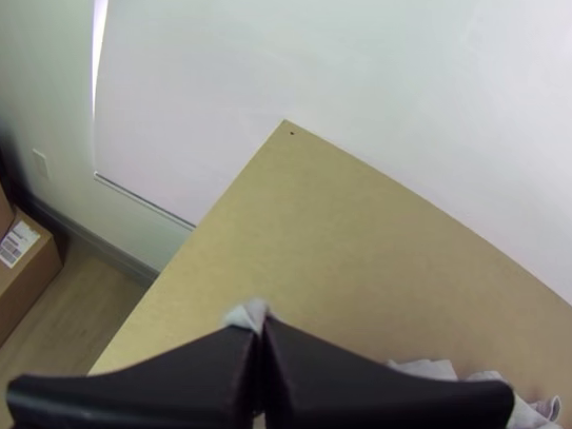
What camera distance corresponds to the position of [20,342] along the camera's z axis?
92.1 centimetres

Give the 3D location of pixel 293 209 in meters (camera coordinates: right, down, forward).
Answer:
(0.009, -0.007, 0.453)

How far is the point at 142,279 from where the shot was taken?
118.0 centimetres

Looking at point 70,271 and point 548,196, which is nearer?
point 548,196

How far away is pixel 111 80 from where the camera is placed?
2.117 ft

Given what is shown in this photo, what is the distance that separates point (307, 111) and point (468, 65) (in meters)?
0.255

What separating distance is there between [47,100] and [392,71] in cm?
81.9

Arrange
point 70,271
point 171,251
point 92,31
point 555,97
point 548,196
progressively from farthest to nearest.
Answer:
point 70,271
point 171,251
point 92,31
point 548,196
point 555,97

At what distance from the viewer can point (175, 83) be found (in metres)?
0.600

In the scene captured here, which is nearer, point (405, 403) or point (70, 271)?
point (405, 403)

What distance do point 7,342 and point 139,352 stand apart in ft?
3.450

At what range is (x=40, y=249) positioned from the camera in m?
0.946

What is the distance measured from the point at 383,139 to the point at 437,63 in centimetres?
14.9

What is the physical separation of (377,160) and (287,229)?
221 mm

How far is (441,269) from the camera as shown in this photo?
476 mm

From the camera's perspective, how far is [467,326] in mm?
427

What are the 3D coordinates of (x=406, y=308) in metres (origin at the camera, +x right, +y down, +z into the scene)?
(0.146, 0.111, 0.413)

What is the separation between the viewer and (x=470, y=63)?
0.413 metres

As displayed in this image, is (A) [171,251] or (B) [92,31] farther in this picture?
(A) [171,251]

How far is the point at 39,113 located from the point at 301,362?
1.054 m

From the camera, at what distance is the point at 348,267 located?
0.424 metres

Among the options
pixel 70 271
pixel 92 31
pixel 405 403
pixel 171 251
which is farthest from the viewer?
pixel 70 271

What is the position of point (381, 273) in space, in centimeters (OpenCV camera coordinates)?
(11.8, 7.2, 43.4)
